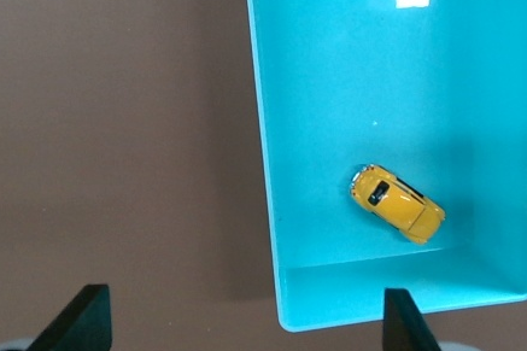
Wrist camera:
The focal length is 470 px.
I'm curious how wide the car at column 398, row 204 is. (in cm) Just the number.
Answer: 4.2
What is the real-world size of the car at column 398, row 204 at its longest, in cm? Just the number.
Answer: 10.4
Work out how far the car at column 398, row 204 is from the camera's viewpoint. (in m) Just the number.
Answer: 0.476
